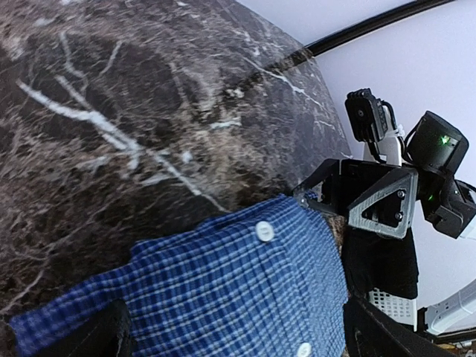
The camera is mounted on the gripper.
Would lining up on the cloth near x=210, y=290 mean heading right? No.
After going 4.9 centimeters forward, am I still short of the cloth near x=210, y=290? No.
